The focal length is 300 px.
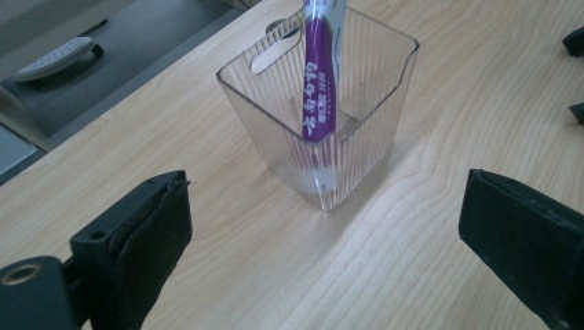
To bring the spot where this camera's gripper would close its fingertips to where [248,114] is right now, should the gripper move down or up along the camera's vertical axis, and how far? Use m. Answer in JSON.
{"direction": "up", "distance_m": 0.043}

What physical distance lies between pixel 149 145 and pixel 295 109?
17.7cm

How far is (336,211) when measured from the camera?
10.05 inches

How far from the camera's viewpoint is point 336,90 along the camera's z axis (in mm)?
230

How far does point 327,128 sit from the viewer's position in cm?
22.9

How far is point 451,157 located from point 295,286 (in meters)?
0.174

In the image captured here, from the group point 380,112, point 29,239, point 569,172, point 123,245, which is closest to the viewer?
point 123,245

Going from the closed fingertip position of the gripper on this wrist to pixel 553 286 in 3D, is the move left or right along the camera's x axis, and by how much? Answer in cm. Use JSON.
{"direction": "right", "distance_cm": 4.7}

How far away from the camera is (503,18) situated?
13.82 inches

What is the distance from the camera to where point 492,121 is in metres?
0.276

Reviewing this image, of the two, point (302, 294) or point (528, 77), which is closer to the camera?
point (302, 294)

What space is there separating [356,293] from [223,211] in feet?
0.439

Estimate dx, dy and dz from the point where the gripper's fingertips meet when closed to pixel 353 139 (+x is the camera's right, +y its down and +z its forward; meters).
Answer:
(0.031, -0.024, 0.084)

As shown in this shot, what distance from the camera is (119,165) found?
32.7 cm

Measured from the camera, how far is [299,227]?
25.3cm

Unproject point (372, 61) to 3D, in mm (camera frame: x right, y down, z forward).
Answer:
(63, -82, 235)

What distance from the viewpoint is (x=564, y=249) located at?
6.1 cm

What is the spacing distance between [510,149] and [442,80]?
0.325 ft

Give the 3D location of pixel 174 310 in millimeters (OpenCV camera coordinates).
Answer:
(-93, 114, 233)

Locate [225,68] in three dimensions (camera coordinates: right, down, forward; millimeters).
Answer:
(-45, -65, 200)

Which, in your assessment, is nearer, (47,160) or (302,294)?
(302,294)

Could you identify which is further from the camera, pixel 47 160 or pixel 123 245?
pixel 47 160

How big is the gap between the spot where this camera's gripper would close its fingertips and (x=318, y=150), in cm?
7.2

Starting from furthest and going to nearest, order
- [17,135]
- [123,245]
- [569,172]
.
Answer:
1. [17,135]
2. [569,172]
3. [123,245]

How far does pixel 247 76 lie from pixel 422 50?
23.4cm

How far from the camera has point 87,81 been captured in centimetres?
149.6

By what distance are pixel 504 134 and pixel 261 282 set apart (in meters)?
0.249
